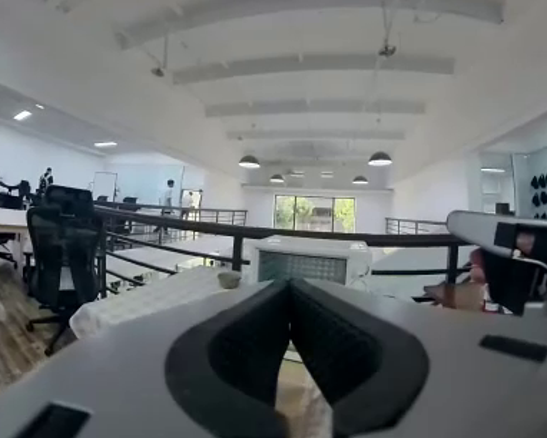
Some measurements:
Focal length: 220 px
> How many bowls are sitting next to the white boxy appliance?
One
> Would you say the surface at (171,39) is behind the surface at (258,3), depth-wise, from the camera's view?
Yep.
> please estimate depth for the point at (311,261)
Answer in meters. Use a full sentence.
Measured from the camera, the point at (311,261) is 0.75 m away.
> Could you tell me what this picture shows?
It shows a bright, white-walled office with an upper level behind dark railings, seen past a dark gripper, with a white boxy appliance and a light-coloured bowl just ahead.
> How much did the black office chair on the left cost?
I can't tell from the photo.
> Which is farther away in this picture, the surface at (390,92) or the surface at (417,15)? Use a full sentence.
Comparing the surface at (390,92) with the surface at (417,15), the object at greater depth is the surface at (390,92).
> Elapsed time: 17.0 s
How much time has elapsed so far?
17.0 s
